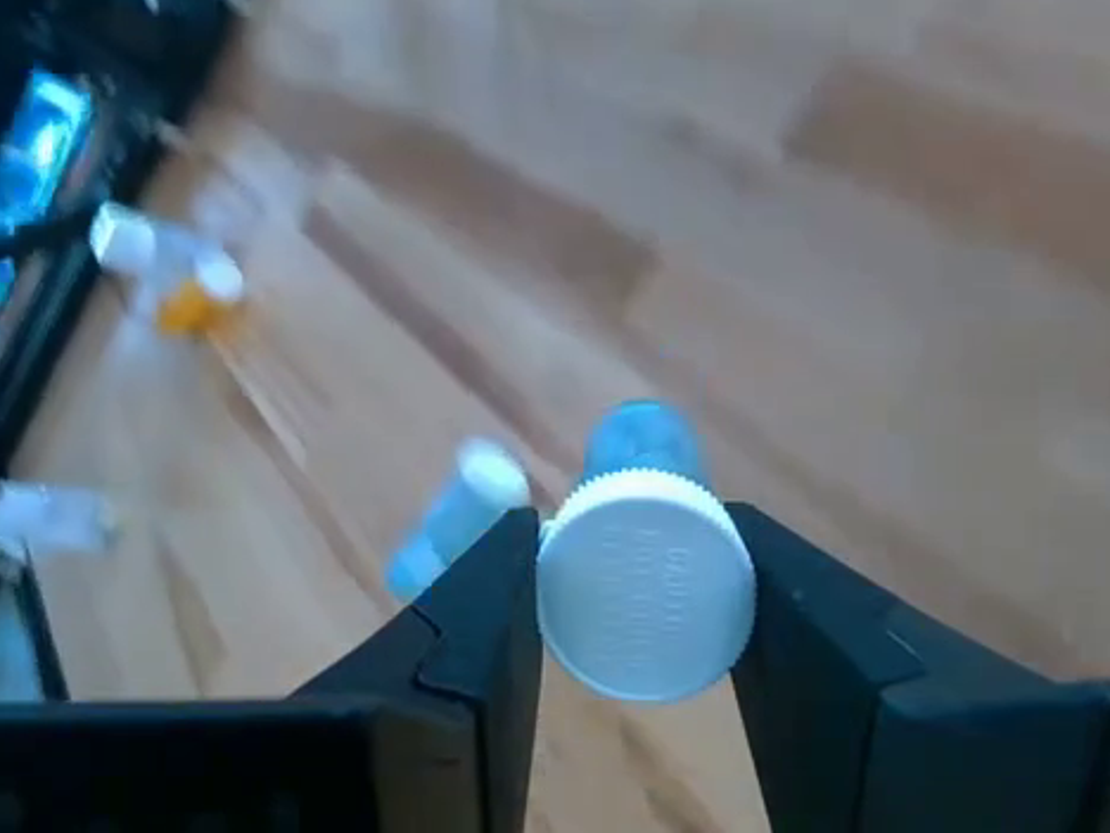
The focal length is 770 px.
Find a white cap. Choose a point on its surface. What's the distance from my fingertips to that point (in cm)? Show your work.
Where the fingertips would meet: pixel (635, 536), depth ≈ 10.9 cm
White cap: pixel (643, 580), depth ≈ 8.5 cm
Ahead = object depth - fingertip depth = 8.5 - 10.9 = -2.4 cm
Right of the fingertips ≈ -0.1 cm
Down from the fingertips ≈ 0.1 cm
Total distance = √(ahead² + right² + down²) = √((-2.4)² + (-0.1)² + 0.1²) = 2.4 cm
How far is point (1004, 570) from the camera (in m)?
0.189
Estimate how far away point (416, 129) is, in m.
0.379
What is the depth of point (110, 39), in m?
0.525
